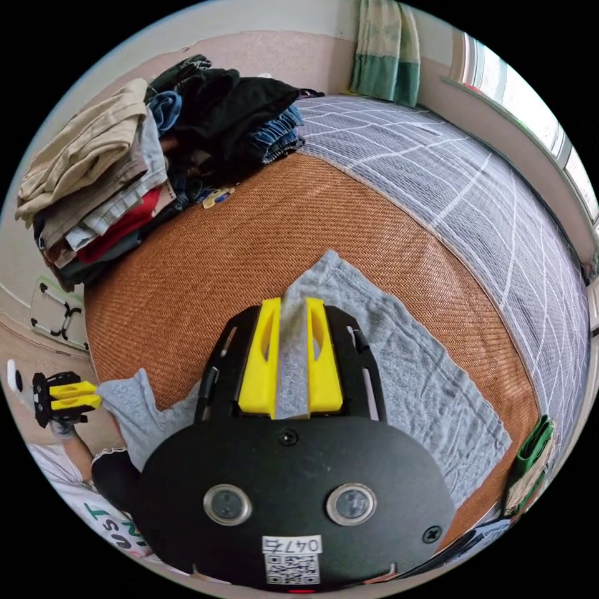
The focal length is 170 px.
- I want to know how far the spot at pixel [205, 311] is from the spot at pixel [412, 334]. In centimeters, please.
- 28.0 cm
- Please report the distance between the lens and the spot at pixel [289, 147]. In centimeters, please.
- 31.0 cm
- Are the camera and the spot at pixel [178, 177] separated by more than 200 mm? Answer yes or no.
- Yes
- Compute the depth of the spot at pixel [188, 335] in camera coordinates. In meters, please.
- 0.214 m
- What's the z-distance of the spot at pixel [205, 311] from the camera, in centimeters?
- 22.4 cm
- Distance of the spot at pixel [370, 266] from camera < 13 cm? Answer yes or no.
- No
